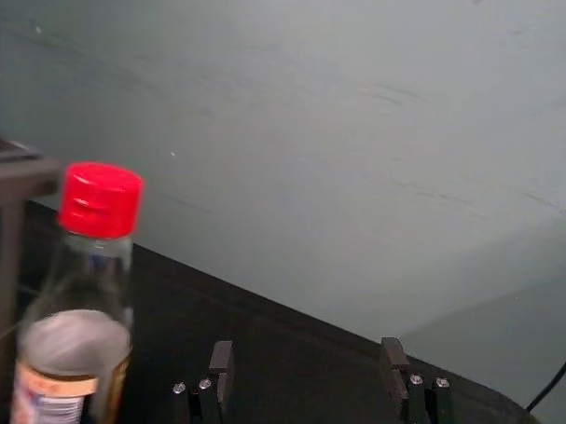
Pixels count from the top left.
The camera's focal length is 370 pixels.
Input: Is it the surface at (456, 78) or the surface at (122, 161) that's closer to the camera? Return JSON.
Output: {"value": "surface at (456, 78)"}
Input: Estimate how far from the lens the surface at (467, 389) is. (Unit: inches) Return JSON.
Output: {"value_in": 15.0}
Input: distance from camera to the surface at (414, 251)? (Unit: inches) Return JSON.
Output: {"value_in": 26.9}
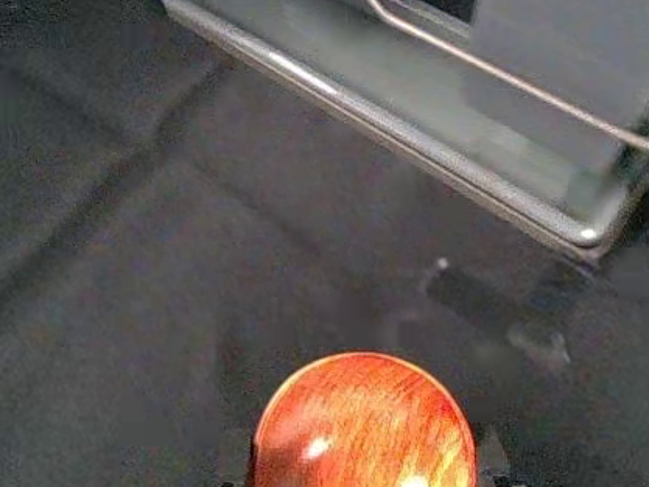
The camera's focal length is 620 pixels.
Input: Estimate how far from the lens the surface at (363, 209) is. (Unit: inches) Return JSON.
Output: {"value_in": 10.4}
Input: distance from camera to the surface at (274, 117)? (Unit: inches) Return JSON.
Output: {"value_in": 11.2}
